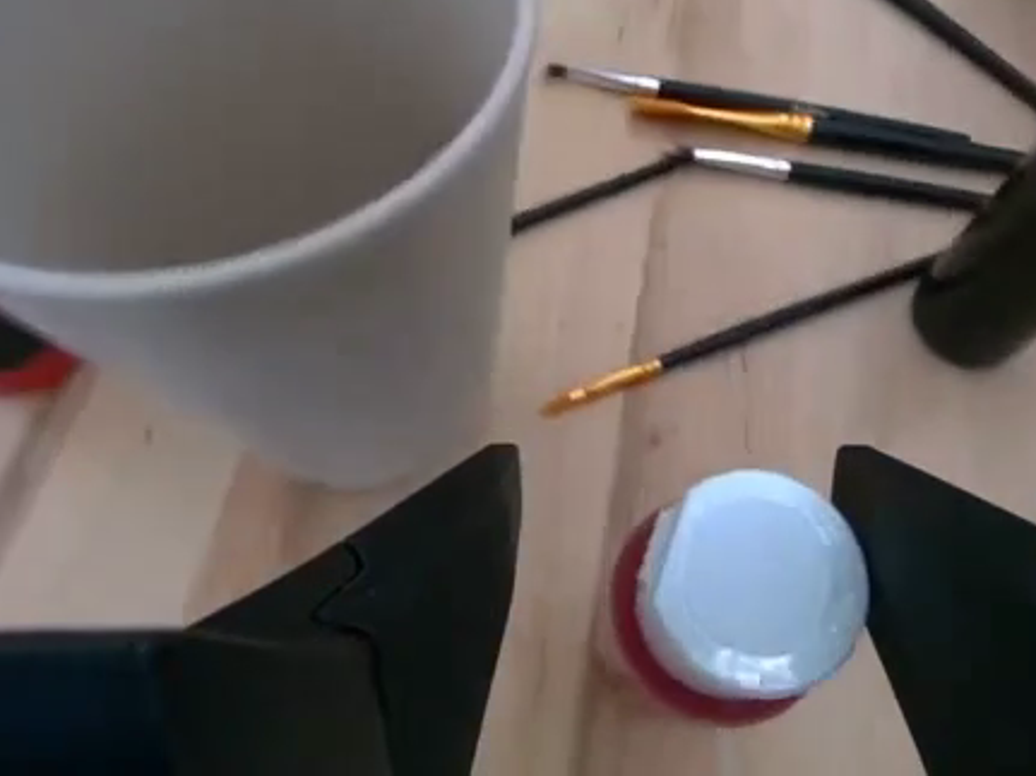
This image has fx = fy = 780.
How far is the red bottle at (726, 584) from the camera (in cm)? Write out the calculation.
Physical size ≈ 2.7 cm
Opposite edges: (671, 506), (805, 696)
Size in the image = √((805 - 671)² + (696 - 506)²) = 232 px
Depth = focal length · physical size / size in the image = 780 · 2.7 / 232 = 9.1 cm
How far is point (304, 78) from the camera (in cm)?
14.5
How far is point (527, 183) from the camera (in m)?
0.237
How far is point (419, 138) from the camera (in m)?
0.153
